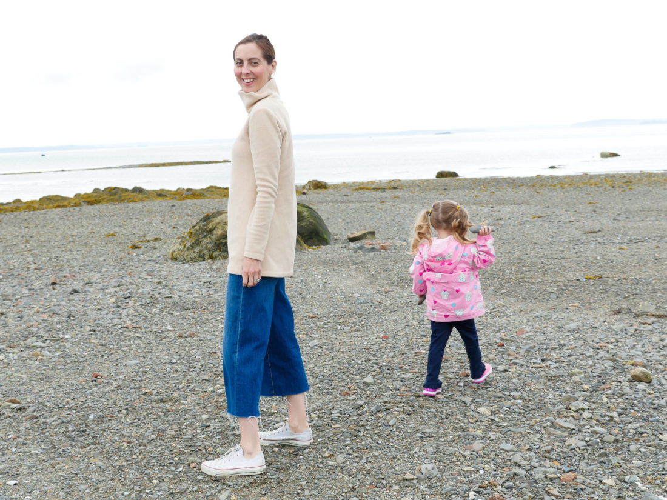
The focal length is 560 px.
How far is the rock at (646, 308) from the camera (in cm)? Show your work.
Endpoints: (634, 311), (655, 310)
Physical size ≈ 24.6 cm
Size in pixels = √((655 - 634)² + (311 - 310)²) = 21 px
Distance = focal length × physical size / size in pixels = 560 × 24.6 / 21 = 656.0 cm
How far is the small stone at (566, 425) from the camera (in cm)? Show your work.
Endpoints: (554, 420), (575, 429)
Physical size ≈ 16.6 cm
Size in pixels = √((575 - 554)² + (429 - 420)²) = 23 px
Distance = focal length × physical size / size in pixels = 560 × 16.6 / 23 = 404.2 cm
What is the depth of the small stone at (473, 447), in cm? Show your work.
Endpoints: (466, 450), (482, 444)
Physical size ≈ 12.2 cm
Size in pixels = √((482 - 466)² + (450 - 444)²) = 17 px
Distance = focal length × physical size / size in pixels = 560 × 12.2 / 17 = 401.9 cm
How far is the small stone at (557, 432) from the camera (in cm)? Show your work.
Endpoints: (545, 428), (568, 435)
Physical size ≈ 16.9 cm
Size in pixels = √((568 - 545)² + (435 - 428)²) = 24 px
Distance = focal length × physical size / size in pixels = 560 × 16.9 / 24 = 394.3 cm
